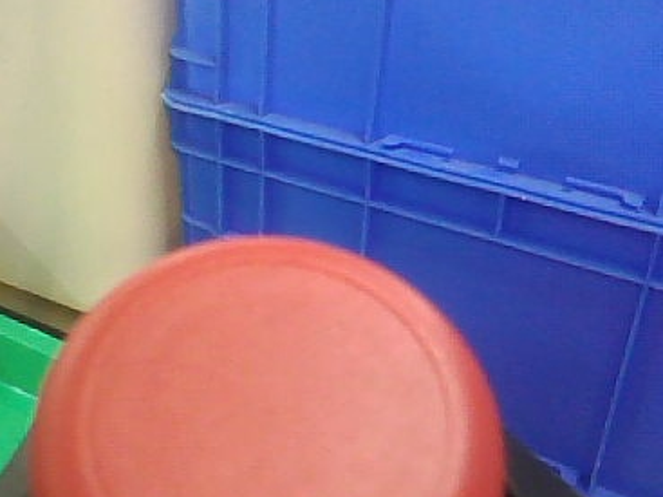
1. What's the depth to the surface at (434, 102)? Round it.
Around 17 in.
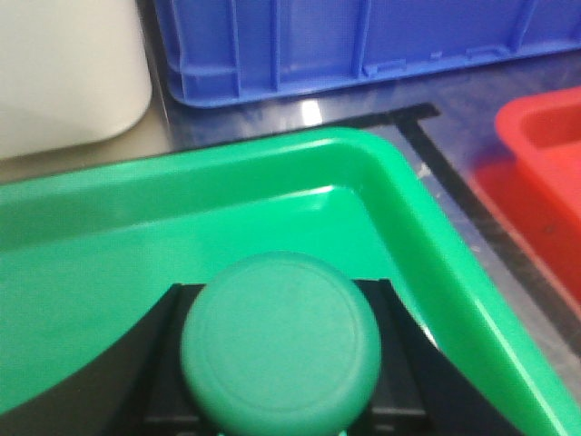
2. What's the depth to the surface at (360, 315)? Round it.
Around 3 in.
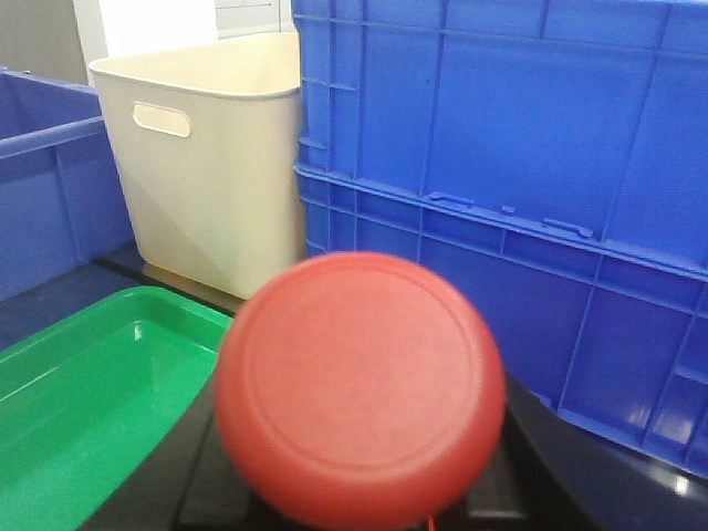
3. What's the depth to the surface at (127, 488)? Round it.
Around 3 in.
